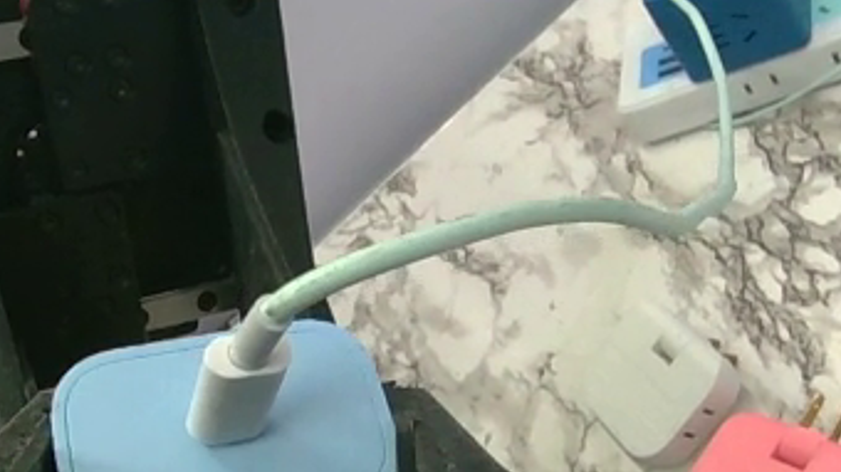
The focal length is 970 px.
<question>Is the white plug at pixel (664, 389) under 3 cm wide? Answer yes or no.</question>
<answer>no</answer>
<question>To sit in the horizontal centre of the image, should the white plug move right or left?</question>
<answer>left</answer>
